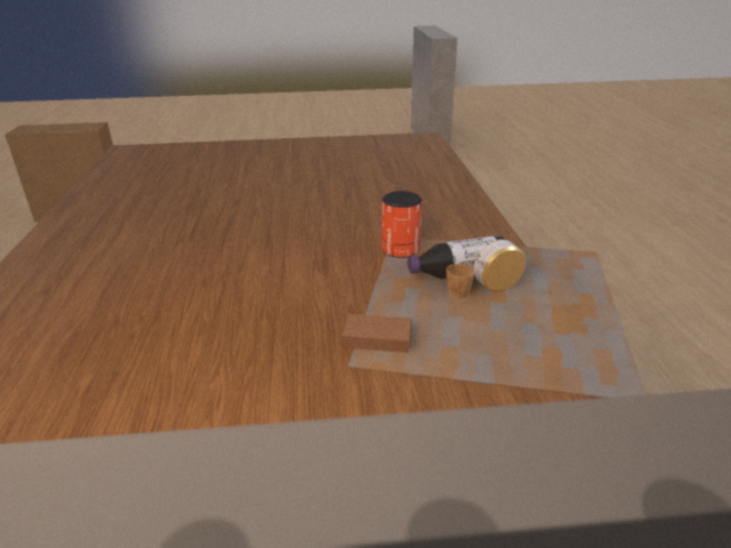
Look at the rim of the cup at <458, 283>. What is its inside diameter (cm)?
4.2 cm
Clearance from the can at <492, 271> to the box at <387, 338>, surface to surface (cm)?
15.6 cm
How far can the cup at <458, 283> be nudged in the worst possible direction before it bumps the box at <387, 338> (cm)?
11.5 cm
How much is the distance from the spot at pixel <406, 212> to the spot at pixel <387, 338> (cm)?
29.2 cm
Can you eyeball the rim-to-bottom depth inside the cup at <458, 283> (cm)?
4.1 cm
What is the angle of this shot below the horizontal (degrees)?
30 degrees
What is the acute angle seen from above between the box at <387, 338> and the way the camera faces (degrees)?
82 degrees
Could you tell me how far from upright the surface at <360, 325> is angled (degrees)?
90 degrees
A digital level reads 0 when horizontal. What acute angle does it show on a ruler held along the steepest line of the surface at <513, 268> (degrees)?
90 degrees
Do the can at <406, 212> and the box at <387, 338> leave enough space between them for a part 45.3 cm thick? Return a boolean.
False
